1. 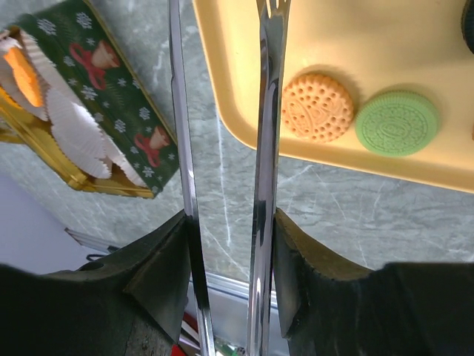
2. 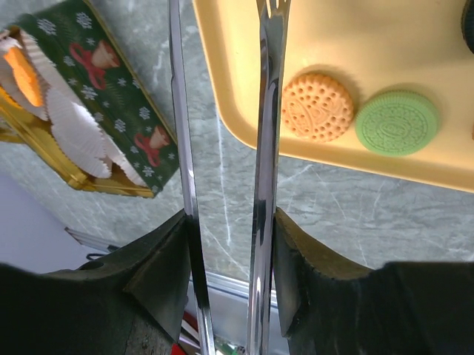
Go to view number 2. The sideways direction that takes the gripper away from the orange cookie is left.
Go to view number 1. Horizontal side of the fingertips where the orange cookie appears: right
